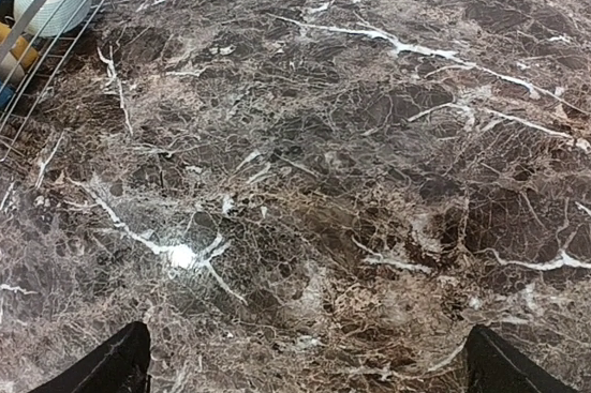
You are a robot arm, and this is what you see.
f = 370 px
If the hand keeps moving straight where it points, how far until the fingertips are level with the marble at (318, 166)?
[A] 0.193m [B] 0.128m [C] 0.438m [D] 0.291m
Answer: [A] 0.193m
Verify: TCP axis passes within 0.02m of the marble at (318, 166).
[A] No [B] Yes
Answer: [A] No
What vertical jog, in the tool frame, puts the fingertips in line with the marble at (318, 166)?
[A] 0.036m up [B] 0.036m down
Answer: [B] 0.036m down
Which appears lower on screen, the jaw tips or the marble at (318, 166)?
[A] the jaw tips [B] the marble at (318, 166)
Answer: [A] the jaw tips
